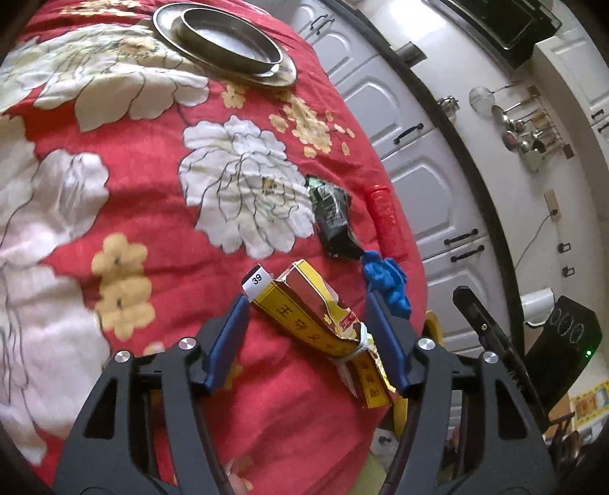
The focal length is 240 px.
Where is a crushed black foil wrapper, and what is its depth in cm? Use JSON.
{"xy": [333, 223], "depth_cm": 17.4}
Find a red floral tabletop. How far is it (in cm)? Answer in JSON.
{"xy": [152, 229], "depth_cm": 9.6}
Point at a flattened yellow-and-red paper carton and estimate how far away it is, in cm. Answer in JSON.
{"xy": [316, 324], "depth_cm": 12.4}
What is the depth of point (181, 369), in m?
0.061
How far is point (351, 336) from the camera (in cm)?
13.7
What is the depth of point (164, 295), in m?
0.092
